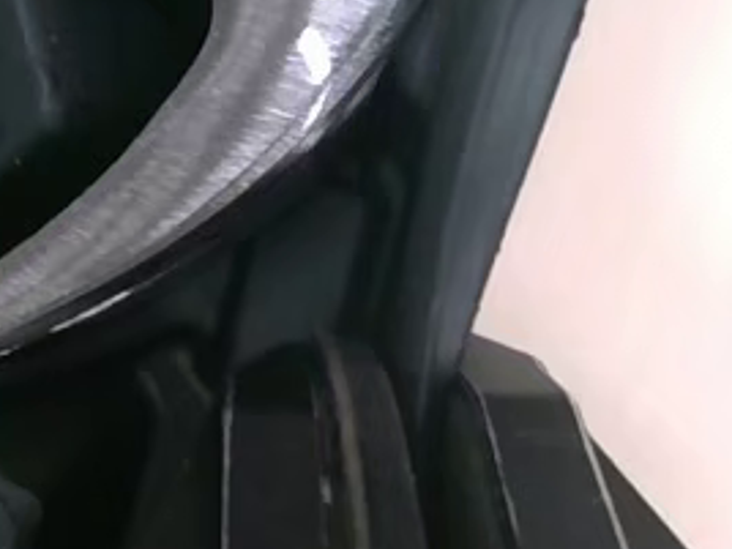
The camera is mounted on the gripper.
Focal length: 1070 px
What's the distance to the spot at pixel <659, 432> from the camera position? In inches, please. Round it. Roughly 4 inches.
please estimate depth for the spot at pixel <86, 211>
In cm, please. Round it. 8 centimeters.
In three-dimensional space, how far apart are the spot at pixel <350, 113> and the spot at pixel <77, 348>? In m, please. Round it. Approximately 0.03 meters.
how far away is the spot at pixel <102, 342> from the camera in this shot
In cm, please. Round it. It's roughly 9 centimeters from the lens.
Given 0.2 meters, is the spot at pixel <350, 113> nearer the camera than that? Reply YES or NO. YES
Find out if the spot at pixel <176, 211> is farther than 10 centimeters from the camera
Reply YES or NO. NO
